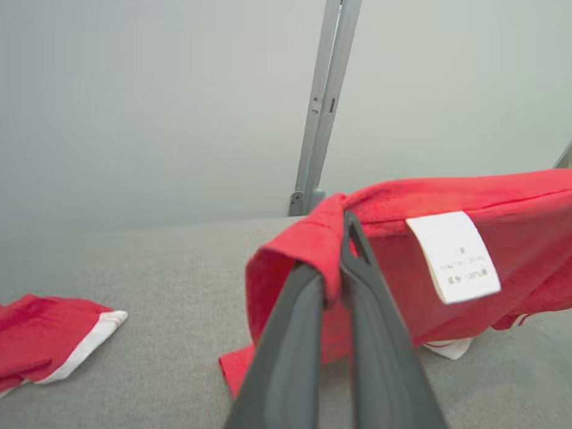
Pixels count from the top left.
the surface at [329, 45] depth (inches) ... 24.5
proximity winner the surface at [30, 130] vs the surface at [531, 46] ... surface at [30, 130]
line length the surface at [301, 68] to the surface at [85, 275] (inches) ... 21.3
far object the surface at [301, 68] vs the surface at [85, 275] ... surface at [301, 68]
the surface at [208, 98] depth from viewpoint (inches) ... 24.9
